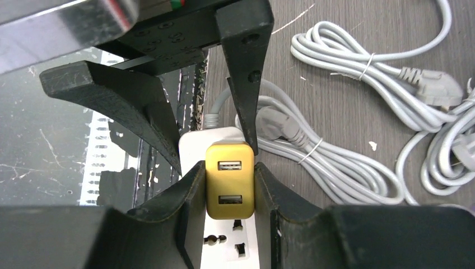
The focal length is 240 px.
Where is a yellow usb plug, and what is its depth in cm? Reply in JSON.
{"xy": [229, 156], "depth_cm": 12.7}
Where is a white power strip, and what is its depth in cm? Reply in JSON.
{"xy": [222, 257], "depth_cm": 16.0}
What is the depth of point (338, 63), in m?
0.247
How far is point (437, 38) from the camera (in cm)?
24.8
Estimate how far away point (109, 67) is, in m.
0.113
